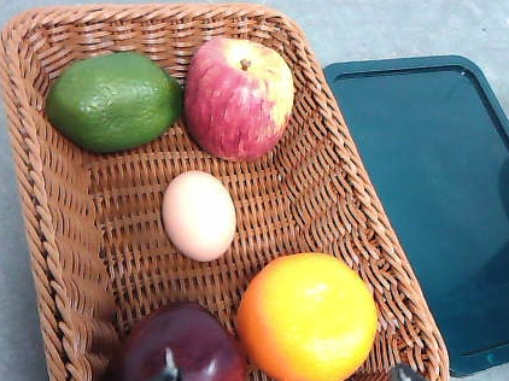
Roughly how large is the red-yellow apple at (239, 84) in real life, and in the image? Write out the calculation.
Physical span ≈ 7.6 cm
Edges: (231, 159), (245, 39)
Span in pixels = √((245 − 231)² + (159 − 39)²) = 121 px
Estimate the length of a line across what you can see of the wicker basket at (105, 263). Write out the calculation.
Physical span ≈ 19.9 cm
Edges: (35, 284), (361, 165)
Span in pixels = √((361 − 35)² + (284 − 165)²) = 347 px
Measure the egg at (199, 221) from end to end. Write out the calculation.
Physical span ≈ 5.4 cm
Edges: (199, 171), (199, 261)
Span in pixels = 261 − 171 = 90 px
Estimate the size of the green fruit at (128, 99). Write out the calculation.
Physical span ≈ 8.2 cm
Edges: (47, 115), (181, 89)
Span in pixels = √((181 − 47)² + (115 − 89)²) = 136 px
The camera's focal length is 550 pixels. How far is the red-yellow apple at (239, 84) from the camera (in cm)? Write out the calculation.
Distance = focal length × physical span / span in pixels = 550 × 7.6 / 121 = 34.5 cm
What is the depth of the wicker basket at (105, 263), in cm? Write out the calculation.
Distance = focal length × physical span / span in pixels = 550 × 19.9 / 347 = 31.5 cm
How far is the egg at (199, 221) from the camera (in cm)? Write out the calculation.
Distance = focal length × physical span / span in pixels = 550 × 5.4 / 90 = 33.0 cm
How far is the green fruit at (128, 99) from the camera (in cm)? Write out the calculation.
Distance = focal length × physical span / span in pixels = 550 × 8.2 / 136 = 33.2 cm
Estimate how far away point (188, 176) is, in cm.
33.1
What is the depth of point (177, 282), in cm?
33.9
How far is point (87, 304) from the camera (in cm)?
28.8
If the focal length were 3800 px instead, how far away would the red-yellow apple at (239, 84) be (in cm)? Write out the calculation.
Distance = focal length × physical span / span in pixels = 3800 × 7.6 / 121 = 238.7 cm
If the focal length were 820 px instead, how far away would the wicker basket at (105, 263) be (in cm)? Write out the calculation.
Distance = focal length × physical span / span in pixels = 820 × 19.9 / 347 = 47.0 cm
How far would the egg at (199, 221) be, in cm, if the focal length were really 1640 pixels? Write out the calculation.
Distance = focal length × physical span / span in pixels = 1640 × 5.4 / 90 = 98.4 cm
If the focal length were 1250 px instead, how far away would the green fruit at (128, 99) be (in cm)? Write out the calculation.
Distance = focal length × physical span / span in pixels = 1250 × 8.2 / 136 = 75.4 cm
